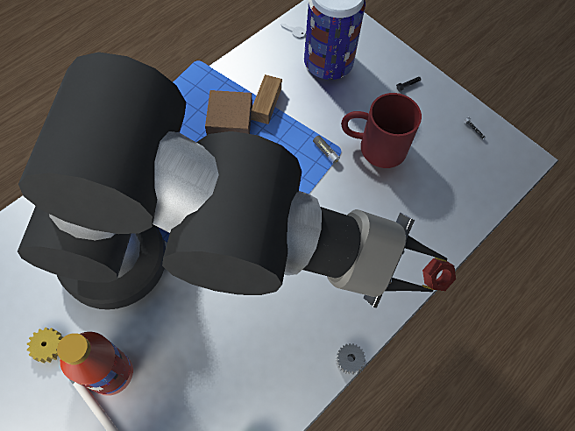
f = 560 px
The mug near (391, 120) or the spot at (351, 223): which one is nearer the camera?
Going with the spot at (351, 223).
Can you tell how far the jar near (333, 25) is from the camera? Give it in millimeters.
Roughly 812 mm.
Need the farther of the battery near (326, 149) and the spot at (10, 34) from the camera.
It's the spot at (10, 34).
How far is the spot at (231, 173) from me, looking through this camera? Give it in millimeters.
That's 485 mm.
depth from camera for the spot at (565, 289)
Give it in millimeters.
Its depth is about 1745 mm.
